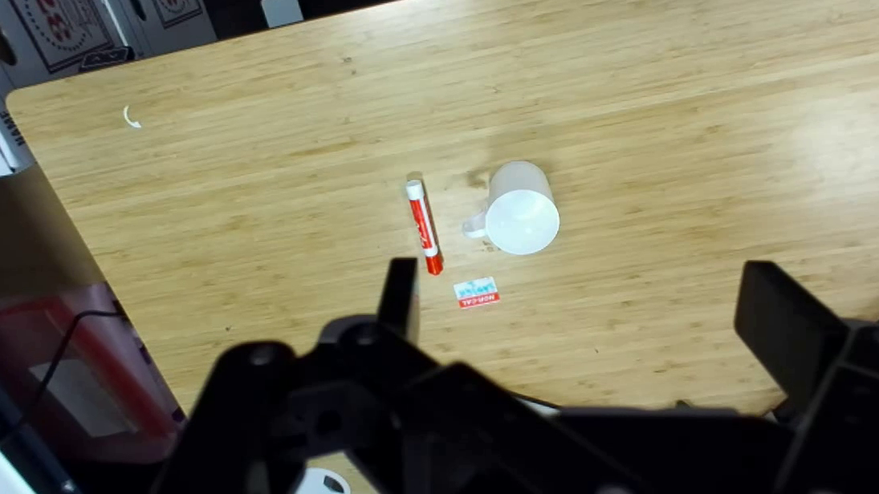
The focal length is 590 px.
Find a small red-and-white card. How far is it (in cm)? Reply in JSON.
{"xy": [476, 291], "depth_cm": 72.9}
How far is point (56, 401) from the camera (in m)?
1.031
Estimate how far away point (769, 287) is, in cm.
14.4
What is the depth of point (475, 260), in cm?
70.6
